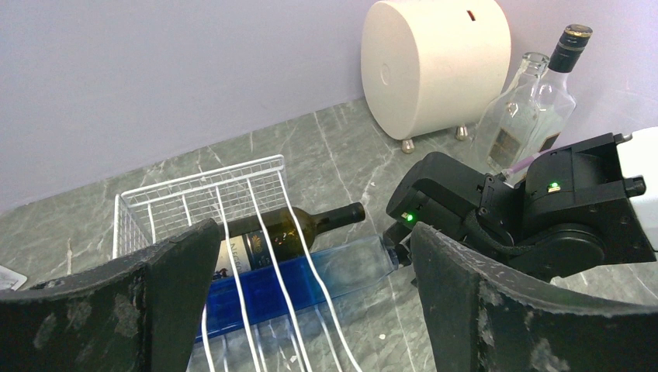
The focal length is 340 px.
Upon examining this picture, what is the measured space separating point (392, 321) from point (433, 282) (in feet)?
1.132

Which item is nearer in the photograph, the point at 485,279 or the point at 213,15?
the point at 485,279

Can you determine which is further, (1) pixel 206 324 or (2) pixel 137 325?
(1) pixel 206 324

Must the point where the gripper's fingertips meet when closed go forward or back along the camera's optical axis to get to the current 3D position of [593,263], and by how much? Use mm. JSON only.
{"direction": "forward", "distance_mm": 67}

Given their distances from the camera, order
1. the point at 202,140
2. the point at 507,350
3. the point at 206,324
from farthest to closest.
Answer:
the point at 202,140
the point at 206,324
the point at 507,350

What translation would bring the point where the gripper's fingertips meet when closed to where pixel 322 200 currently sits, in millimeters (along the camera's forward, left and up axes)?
(424, 4, -3)

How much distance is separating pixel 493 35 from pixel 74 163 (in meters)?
0.728

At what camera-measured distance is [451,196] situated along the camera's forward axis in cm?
26.2

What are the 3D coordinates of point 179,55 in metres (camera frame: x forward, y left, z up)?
(0.555, 0.248, 0.222)

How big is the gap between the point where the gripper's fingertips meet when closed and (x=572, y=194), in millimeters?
178

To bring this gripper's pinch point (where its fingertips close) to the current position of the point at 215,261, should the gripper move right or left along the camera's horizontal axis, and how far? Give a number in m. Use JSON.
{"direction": "left", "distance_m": 0.043}

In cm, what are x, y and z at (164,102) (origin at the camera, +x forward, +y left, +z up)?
(58.9, 28.9, 15.1)

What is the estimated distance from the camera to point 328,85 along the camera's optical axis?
29.00 inches

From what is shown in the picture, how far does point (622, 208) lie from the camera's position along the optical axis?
7.55 inches

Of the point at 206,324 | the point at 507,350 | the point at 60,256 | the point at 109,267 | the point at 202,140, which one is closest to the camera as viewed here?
the point at 507,350

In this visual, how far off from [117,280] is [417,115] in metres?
0.533

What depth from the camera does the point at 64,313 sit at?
0.061 metres

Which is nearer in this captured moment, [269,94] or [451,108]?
[451,108]

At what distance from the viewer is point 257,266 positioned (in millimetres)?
424

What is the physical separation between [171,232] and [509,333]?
0.544 m

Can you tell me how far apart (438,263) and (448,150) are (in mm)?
596

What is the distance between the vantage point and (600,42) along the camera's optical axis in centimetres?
55.6

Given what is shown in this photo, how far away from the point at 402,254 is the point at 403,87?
0.303m

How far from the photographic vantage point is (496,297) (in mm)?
75

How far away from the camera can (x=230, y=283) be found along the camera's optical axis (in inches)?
15.41

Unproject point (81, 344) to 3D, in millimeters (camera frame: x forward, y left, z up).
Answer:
(65, 49, -31)

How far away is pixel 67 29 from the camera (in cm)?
46.4
